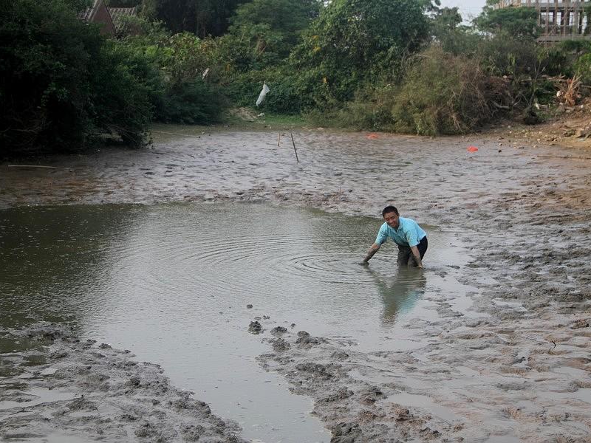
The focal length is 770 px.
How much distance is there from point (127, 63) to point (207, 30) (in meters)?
25.2

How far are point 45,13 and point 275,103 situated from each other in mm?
16536

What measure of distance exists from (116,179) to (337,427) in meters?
12.2

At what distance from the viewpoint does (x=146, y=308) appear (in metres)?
7.92

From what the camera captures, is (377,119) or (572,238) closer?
(572,238)

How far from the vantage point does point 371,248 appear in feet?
31.9

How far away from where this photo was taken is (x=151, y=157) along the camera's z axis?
62.6 feet

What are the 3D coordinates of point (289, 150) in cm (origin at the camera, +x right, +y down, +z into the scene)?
(-17, -196, 2136)

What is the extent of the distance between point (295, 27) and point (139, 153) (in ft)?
82.8

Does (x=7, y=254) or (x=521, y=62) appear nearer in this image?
(x=7, y=254)

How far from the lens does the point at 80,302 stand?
8043mm

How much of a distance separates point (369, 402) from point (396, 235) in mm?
4328

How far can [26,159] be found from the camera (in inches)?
682

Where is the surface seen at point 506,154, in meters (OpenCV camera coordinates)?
(5.55, -1.76, 20.19)

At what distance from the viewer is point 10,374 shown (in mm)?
5980

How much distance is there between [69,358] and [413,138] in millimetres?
19935

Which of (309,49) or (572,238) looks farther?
(309,49)

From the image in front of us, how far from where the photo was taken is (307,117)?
30.5 m

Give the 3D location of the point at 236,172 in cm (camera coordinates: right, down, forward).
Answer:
(-134, -112, 1759)

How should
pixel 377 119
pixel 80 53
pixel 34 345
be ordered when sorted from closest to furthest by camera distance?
1. pixel 34 345
2. pixel 80 53
3. pixel 377 119

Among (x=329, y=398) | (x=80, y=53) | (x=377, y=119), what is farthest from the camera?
(x=377, y=119)

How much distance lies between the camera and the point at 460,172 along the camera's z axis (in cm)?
1759

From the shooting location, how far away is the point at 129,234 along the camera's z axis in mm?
11553
